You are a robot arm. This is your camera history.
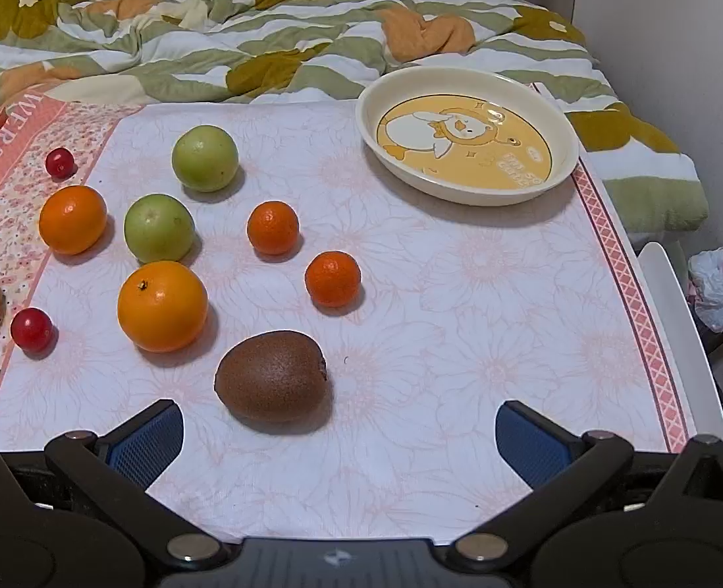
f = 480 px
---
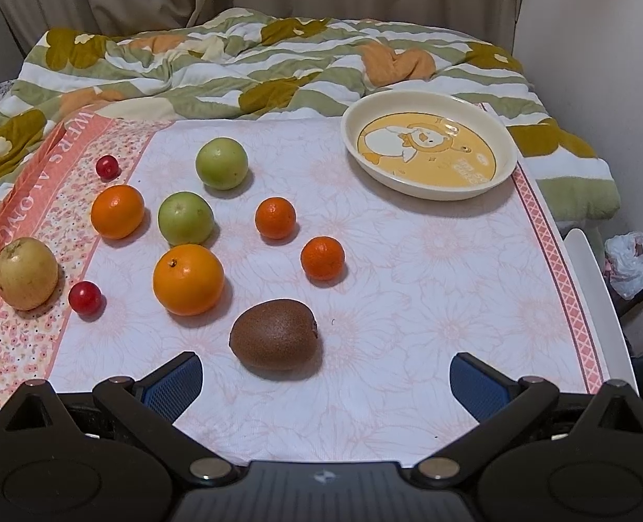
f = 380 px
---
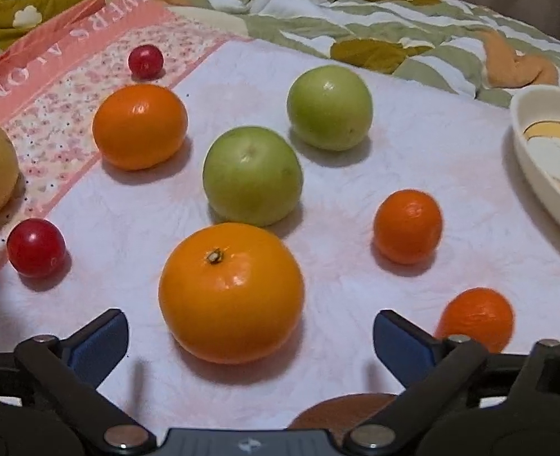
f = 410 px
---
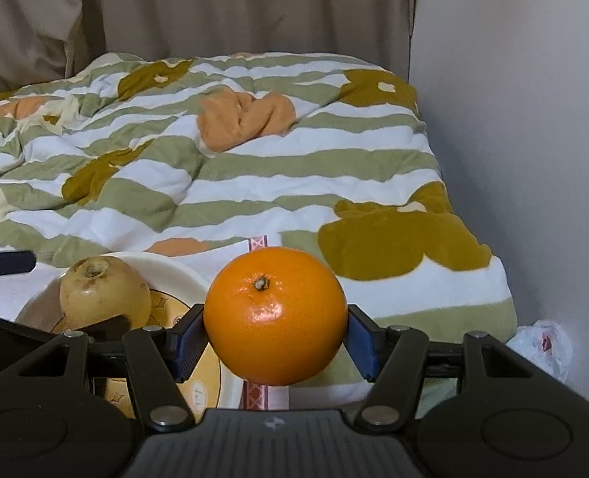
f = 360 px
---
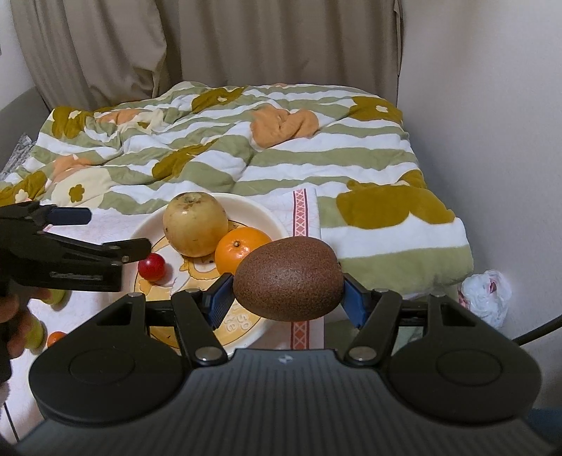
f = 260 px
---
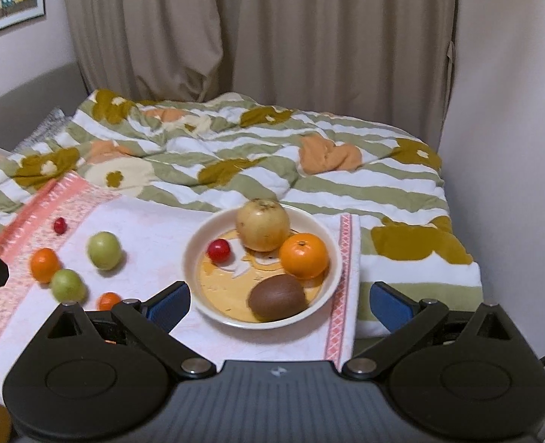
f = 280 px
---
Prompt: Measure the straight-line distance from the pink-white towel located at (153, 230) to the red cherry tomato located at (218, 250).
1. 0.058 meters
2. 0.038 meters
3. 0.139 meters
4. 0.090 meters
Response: 3. 0.139 meters

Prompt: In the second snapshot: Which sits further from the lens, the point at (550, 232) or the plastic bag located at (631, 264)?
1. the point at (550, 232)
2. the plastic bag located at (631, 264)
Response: 2. the plastic bag located at (631, 264)

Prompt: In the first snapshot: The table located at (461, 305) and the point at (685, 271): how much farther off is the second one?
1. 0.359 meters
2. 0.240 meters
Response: 1. 0.359 meters

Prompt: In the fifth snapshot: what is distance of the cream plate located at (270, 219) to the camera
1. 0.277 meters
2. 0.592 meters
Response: 1. 0.277 meters

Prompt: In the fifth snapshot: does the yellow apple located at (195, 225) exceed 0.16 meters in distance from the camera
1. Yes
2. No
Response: 1. Yes

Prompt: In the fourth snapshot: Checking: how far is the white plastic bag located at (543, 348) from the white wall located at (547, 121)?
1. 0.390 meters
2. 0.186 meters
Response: 1. 0.390 meters

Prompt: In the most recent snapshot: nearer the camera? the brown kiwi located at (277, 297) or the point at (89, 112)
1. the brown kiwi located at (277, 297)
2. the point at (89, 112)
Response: 1. the brown kiwi located at (277, 297)

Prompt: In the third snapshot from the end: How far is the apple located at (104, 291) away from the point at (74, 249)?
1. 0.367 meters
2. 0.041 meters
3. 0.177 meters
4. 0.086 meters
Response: 1. 0.367 meters

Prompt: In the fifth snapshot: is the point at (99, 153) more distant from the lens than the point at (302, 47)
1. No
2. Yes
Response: 1. No

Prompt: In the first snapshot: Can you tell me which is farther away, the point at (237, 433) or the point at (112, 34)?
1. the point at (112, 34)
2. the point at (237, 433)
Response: 1. the point at (112, 34)

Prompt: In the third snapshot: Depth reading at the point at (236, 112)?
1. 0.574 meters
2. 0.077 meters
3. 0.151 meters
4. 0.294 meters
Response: 4. 0.294 meters

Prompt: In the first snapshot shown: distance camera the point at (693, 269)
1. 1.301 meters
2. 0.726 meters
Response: 2. 0.726 meters

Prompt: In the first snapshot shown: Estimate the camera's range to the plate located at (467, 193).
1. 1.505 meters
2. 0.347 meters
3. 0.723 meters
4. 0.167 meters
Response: 2. 0.347 meters

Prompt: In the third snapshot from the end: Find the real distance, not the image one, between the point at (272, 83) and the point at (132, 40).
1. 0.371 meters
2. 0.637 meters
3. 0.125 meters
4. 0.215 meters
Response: 2. 0.637 meters

